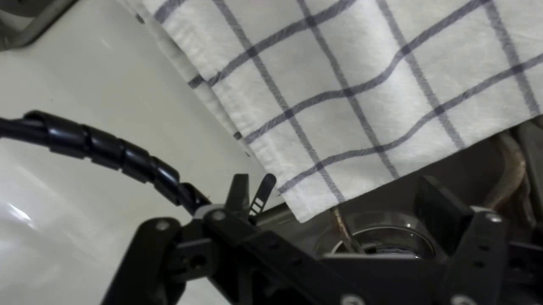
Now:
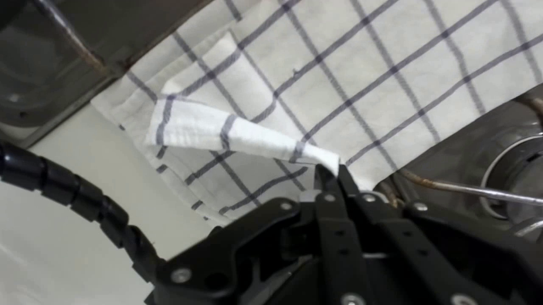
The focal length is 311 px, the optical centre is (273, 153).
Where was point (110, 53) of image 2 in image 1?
out of view
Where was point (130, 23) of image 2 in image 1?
out of view
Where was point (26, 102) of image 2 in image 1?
out of view
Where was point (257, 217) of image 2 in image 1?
on the gripper
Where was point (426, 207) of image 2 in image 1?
on the gripper
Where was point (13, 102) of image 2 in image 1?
out of view
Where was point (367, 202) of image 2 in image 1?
on the gripper
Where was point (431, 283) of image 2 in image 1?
on the gripper
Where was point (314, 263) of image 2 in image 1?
on the gripper
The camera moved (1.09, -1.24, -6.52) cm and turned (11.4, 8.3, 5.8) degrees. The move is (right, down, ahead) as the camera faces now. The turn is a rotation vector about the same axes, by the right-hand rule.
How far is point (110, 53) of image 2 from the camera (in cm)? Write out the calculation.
In image 1: out of view, so can't triangulate
Depth by eye ~ 20.8 cm
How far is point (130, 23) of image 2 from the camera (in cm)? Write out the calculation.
In image 1: out of view, so can't triangulate
Depth by eye ~ 20.3 cm
